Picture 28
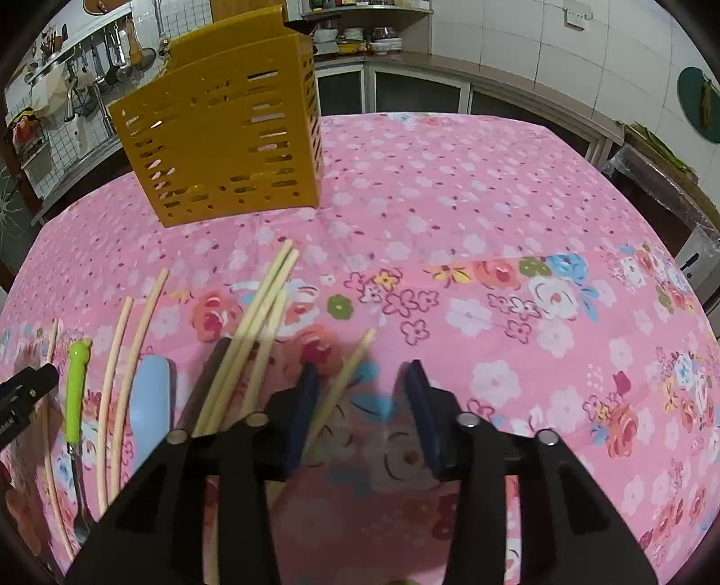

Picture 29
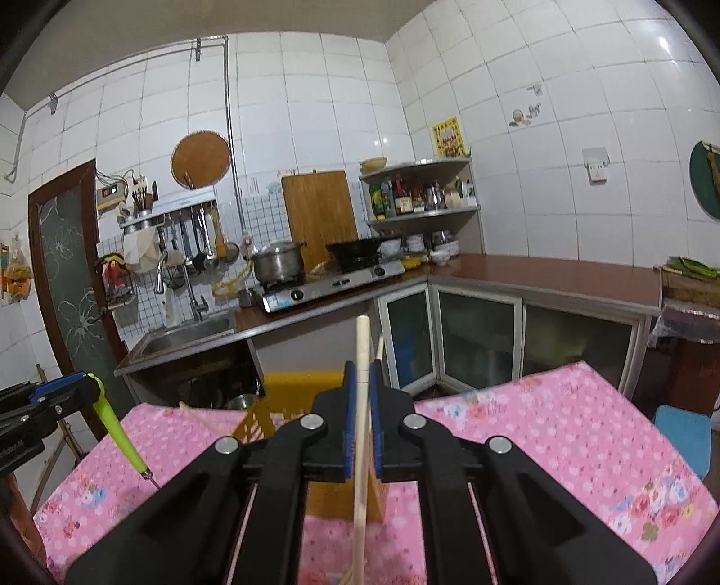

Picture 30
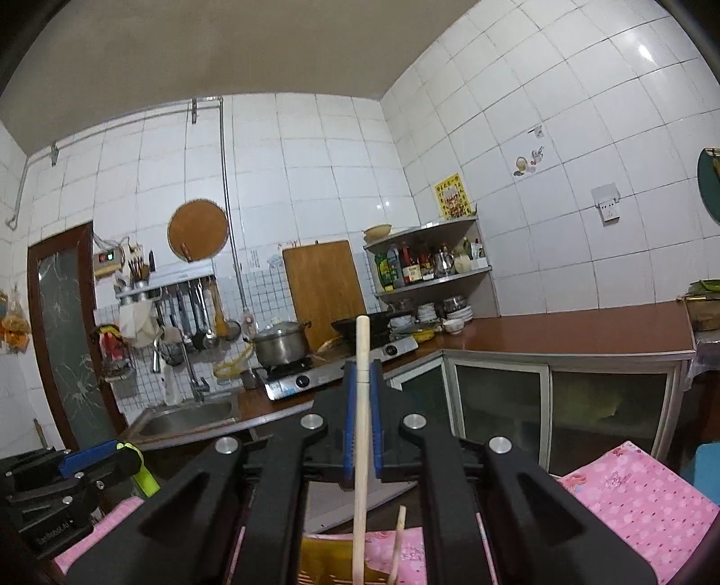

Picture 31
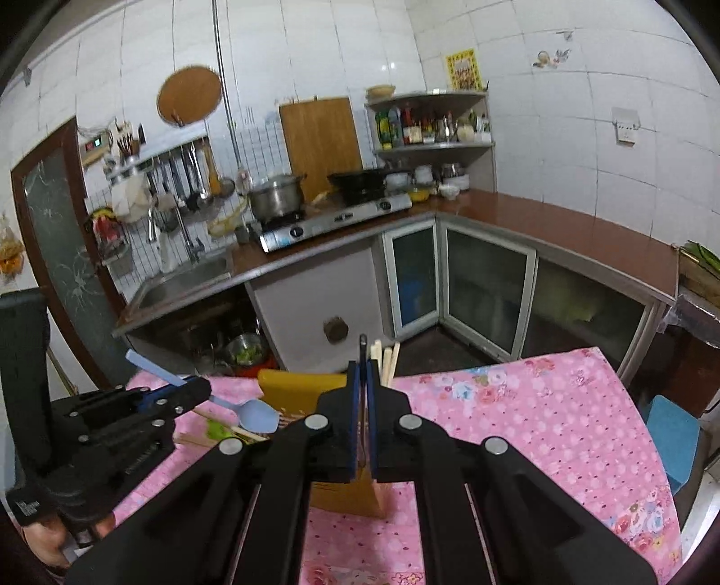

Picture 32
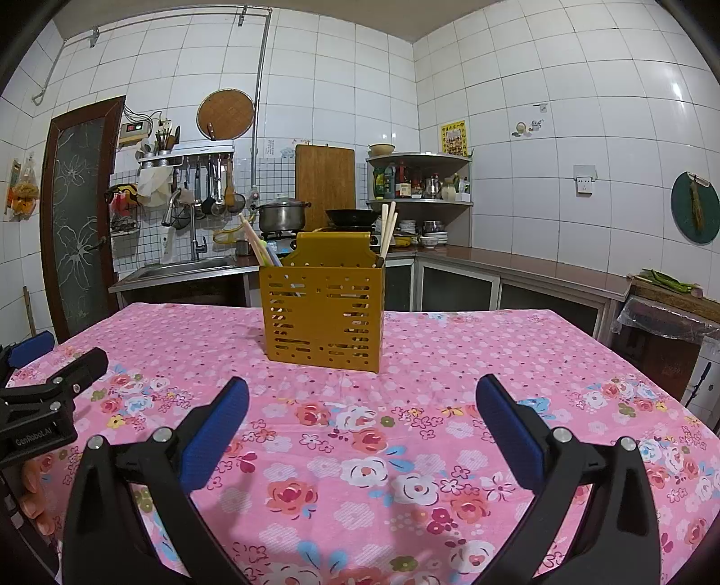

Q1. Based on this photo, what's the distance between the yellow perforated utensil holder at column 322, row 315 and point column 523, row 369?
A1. Approx. 10.9 in.

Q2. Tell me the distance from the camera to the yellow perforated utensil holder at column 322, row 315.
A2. Approx. 13.0 in.

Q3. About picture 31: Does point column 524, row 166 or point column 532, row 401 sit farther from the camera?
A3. Point column 524, row 166.

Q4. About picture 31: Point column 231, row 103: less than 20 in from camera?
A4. No.

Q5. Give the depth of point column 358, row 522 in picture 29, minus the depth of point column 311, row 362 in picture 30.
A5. -44.0 in.

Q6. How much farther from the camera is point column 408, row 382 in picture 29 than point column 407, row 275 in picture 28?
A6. 51.3 in.

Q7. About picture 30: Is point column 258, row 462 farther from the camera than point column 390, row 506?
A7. No.

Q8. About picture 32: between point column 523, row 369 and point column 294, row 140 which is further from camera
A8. Point column 294, row 140.

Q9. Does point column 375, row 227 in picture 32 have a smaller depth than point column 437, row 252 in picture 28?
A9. No.

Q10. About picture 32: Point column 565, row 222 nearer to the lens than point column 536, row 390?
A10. No.

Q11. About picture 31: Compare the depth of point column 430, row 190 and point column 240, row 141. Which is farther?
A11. Point column 430, row 190.

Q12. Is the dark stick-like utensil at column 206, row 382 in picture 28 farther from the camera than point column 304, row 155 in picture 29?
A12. No.

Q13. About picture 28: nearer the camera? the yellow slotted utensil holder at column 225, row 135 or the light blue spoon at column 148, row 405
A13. The light blue spoon.

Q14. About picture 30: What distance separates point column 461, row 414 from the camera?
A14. Approx. 48.2 in.

